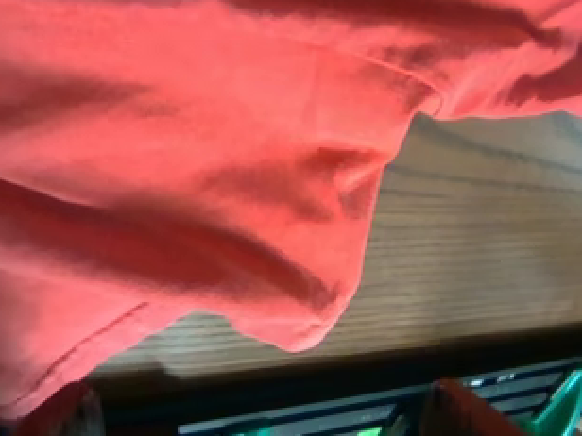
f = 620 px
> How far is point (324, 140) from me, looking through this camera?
about 21.9 cm
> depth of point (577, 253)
about 35.4 cm
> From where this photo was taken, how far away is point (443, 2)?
about 20.8 cm
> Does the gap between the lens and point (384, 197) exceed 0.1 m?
yes
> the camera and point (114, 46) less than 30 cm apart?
yes
